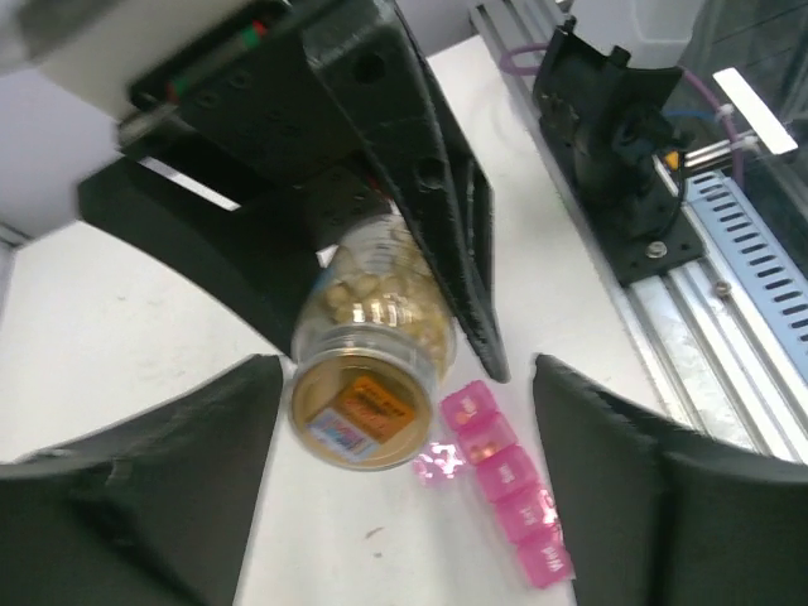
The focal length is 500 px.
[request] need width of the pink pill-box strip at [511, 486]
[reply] That'd be about 4 cm.
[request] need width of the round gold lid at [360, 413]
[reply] That'd be about 4 cm.
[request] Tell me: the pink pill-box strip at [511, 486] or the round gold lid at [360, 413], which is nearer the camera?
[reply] Should be the round gold lid.
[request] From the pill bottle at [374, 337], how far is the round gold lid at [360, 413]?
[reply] Estimated: 2 cm.
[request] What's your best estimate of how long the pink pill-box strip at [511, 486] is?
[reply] 14 cm.
